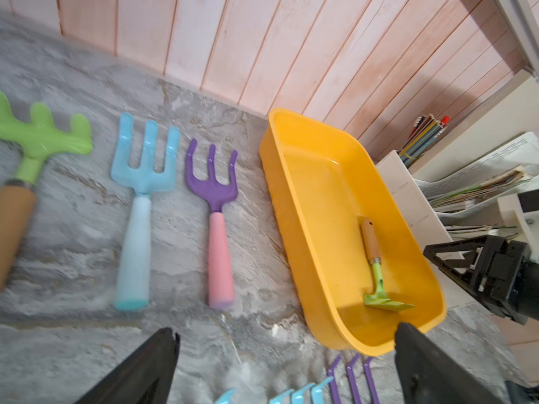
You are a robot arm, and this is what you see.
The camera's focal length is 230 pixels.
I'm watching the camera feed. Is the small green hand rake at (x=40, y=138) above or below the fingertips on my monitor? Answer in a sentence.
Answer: The small green hand rake at (x=40, y=138) appears above the fingertips in the photo.
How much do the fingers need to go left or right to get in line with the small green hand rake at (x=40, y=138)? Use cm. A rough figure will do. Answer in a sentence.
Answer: The lateral move that lines the hand up with the small green hand rake at (x=40, y=138) is 24cm to the left.
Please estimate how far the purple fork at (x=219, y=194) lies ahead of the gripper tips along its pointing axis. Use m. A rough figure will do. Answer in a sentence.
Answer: The along-axis distance from the fingertips to the purple fork at (x=219, y=194) works out to 0.22m.
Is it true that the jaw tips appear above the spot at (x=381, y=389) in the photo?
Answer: Yes.
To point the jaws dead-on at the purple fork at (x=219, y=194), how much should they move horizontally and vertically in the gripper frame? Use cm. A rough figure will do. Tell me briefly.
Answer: Move the gripper 9cm to the left and 4cm down.
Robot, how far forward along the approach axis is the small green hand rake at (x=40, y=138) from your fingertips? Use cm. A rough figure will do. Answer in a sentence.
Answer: The fingertips would draw level with the small green hand rake at (x=40, y=138) after a forward move of 16cm.
